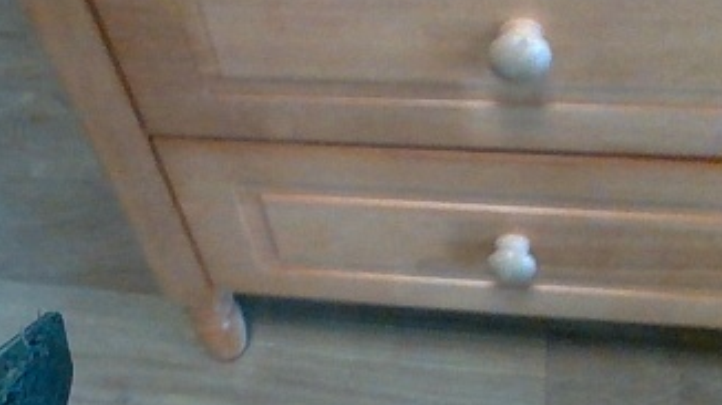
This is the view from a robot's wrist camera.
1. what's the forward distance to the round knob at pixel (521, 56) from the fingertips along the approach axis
roughly 251 millimetres
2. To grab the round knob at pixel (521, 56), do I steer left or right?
right
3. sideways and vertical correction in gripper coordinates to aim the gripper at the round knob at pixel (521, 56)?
right 64 millimetres and down 81 millimetres
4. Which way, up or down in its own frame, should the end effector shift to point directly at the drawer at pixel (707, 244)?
down
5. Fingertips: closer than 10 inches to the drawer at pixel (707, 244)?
no
